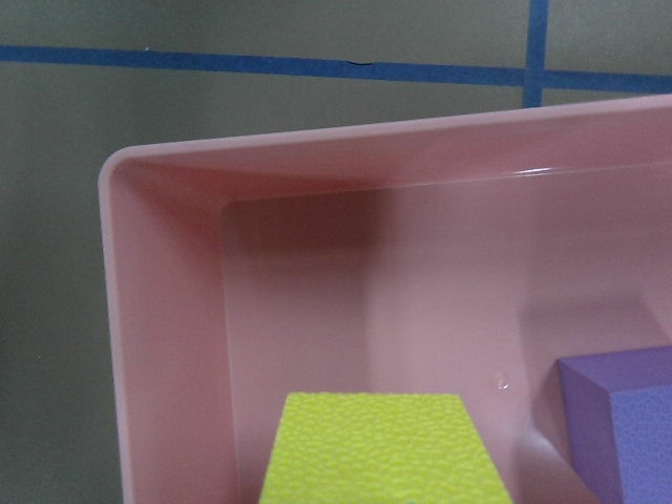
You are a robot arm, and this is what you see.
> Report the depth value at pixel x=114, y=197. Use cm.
Depth: 19.2 cm.
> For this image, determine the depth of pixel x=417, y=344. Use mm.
About 271 mm from the camera.
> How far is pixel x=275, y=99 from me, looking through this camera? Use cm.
Estimated at 28.2 cm.
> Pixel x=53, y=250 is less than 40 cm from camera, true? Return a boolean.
true
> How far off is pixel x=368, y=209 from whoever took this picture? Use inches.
That's 10.8 in.
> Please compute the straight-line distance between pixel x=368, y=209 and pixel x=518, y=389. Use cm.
They're about 12.9 cm apart.
